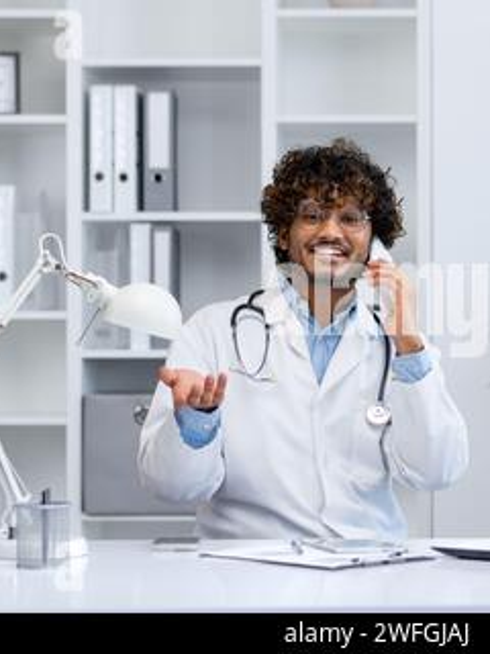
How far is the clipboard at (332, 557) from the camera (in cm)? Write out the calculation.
Endpoints: (198, 552), (434, 559)
Real span ≈ 34.4 cm
Span in pixels = √((434 - 198)² + (559 - 552)²) = 236 px
Focal length ≈ 1550 px
Depth = focal length × real span / span in pixels = 1550 × 34.4 / 236 = 225.9 cm
